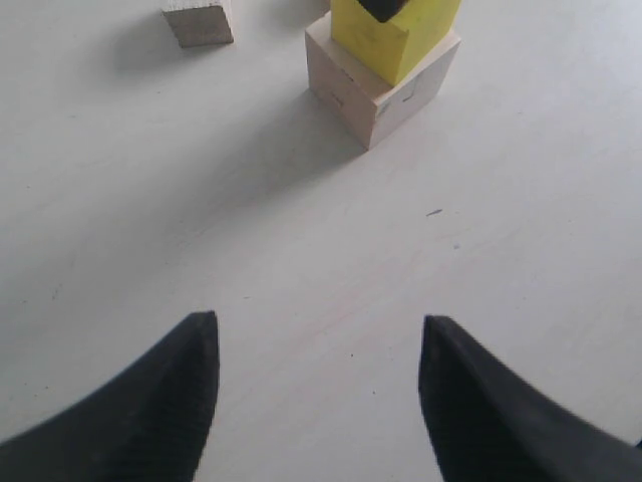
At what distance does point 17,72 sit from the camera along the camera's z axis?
1.460 feet

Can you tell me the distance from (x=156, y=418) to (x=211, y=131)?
0.37 m

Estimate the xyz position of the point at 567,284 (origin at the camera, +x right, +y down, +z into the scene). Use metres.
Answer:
(0.191, 0.051, 0.383)

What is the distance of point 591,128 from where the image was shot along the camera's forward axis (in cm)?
41.6

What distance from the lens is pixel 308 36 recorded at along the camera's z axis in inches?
14.14

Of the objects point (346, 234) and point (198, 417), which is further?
point (346, 234)

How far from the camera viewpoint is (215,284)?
0.39 meters

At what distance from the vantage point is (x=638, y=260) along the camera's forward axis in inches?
15.23

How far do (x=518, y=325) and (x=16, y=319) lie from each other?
386mm

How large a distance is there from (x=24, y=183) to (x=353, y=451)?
13.39 inches

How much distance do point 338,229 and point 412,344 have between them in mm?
106

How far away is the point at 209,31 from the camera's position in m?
0.43

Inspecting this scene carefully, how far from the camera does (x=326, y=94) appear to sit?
409 millimetres

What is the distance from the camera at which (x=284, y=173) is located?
413mm

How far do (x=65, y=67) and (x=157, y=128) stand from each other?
0.345 feet

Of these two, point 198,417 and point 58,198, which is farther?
point 58,198

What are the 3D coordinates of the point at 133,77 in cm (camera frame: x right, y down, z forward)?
(-16.4, -12.4, 44.0)

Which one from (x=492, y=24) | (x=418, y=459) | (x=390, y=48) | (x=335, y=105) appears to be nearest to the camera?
(x=390, y=48)

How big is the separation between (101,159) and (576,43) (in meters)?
0.42

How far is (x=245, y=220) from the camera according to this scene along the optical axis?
40.4cm

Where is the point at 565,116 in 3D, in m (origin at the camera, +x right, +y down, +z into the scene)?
(0.207, -0.085, 0.419)

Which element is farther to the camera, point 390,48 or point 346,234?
point 346,234

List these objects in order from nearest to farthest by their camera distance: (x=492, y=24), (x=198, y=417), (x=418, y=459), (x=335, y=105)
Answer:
(x=198, y=417), (x=418, y=459), (x=335, y=105), (x=492, y=24)
